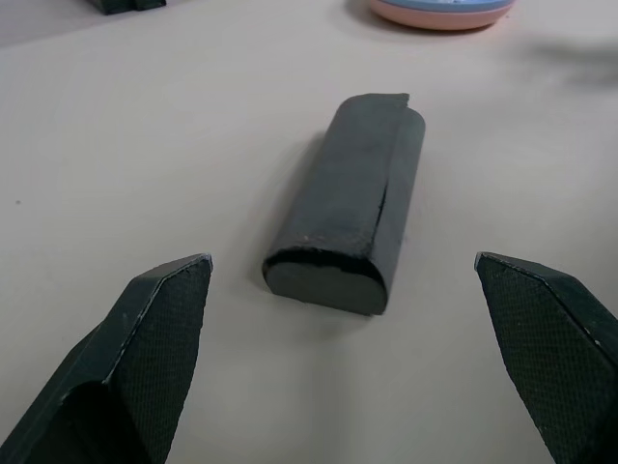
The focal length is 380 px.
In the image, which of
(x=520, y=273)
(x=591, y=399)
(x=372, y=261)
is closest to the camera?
(x=591, y=399)

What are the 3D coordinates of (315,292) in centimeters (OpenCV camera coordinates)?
(0.3, 2.5, 16.8)

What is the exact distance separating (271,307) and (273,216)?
63 mm

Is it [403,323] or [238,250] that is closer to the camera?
[403,323]

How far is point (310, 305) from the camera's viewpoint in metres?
0.178

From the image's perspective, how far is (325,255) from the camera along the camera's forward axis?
0.153 metres

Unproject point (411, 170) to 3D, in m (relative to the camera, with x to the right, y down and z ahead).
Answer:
(0.059, -0.036, 0.216)

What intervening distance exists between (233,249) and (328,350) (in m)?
0.075

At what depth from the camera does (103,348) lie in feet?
0.195

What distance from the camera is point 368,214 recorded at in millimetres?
172

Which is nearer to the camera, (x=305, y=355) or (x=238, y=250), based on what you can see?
(x=305, y=355)

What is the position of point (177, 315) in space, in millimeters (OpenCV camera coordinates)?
(-27, 17, 78)

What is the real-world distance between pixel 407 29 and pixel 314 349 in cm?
41.2

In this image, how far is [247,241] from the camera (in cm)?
20.7

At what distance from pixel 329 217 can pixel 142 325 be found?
0.374ft

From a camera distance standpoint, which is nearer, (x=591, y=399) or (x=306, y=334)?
(x=591, y=399)

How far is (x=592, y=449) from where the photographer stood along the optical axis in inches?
2.39

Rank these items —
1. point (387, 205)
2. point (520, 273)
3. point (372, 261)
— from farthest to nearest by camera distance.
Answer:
point (387, 205), point (372, 261), point (520, 273)

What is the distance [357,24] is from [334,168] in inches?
13.10

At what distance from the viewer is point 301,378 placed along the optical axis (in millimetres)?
151

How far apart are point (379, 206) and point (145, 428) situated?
0.136m

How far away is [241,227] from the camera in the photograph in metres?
0.214

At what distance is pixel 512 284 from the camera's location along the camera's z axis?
85 millimetres
